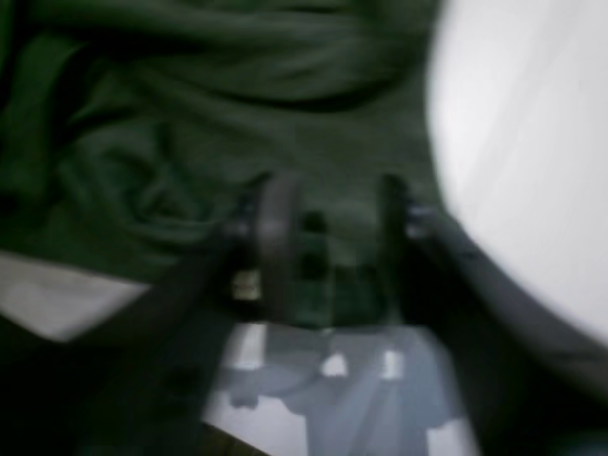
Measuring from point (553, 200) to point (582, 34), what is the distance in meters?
0.073

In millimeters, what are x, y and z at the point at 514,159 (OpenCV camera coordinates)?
(96, -31, 150)

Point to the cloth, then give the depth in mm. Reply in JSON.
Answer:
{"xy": [152, 145], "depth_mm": 172}

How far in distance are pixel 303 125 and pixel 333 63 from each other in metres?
0.029

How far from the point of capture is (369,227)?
15.6 cm

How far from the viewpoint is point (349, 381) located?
168 mm

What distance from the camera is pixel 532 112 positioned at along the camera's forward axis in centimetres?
14.6

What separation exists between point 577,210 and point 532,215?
0.063 feet

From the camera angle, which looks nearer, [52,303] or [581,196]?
[581,196]

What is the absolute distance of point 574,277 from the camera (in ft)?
0.483

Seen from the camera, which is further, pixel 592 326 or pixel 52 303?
pixel 52 303

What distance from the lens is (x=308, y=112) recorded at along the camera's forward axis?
158 millimetres

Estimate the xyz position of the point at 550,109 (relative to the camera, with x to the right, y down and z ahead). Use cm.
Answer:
(11.0, -5.3, 14.4)

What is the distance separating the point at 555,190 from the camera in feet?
0.480

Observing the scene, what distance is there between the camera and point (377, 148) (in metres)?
0.155

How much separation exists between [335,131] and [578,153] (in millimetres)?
109

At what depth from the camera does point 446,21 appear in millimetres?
153
